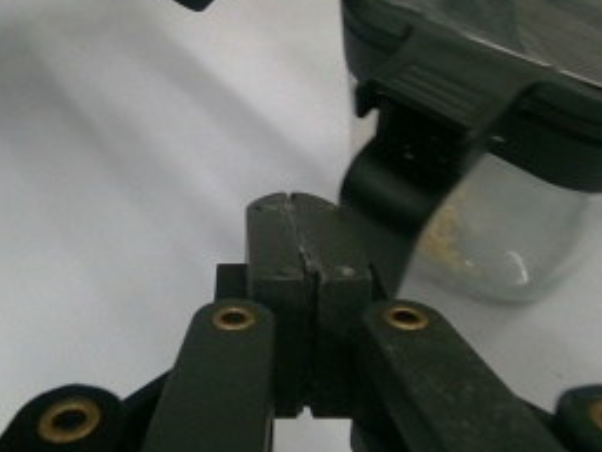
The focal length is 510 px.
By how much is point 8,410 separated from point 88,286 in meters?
0.05

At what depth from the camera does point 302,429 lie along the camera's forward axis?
149 mm

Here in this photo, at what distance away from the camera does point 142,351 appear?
0.16 meters

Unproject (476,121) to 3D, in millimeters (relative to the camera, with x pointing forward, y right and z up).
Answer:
(86, 28, 17)

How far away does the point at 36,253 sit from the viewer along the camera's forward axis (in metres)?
0.19

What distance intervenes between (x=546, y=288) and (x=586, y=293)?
0.035 ft

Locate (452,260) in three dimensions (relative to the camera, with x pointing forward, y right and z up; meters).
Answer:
(0.168, 0.047, -0.011)

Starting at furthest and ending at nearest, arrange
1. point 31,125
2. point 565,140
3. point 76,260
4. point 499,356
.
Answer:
point 31,125 → point 76,260 → point 499,356 → point 565,140

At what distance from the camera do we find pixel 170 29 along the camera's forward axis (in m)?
0.24

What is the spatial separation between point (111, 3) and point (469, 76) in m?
0.22

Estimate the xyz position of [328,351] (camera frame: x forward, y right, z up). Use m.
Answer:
(0.077, 0.004, -0.019)

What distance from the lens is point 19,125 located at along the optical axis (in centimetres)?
21.9

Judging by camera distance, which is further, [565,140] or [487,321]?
[487,321]

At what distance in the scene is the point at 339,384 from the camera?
7.9cm

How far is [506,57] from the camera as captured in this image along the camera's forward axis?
0.09 meters

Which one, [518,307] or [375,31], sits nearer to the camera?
[375,31]

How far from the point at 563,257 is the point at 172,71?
0.555 feet

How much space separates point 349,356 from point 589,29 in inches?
2.92

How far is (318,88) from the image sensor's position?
21.0cm

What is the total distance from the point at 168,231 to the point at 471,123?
5.01 inches

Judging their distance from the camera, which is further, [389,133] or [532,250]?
[532,250]

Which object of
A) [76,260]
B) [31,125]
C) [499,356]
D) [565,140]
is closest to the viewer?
[565,140]

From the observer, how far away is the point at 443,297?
0.16 metres
